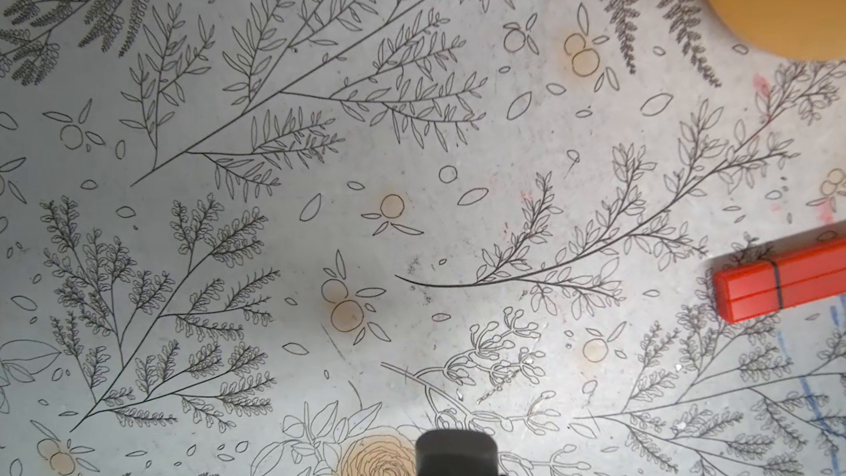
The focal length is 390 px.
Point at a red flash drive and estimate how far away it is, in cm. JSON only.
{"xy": [805, 275], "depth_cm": 13.1}
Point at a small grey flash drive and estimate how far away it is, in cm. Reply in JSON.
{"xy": [456, 455], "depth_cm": 8.5}
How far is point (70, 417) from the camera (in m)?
0.16
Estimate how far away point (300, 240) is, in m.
0.14
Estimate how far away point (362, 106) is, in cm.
13.3
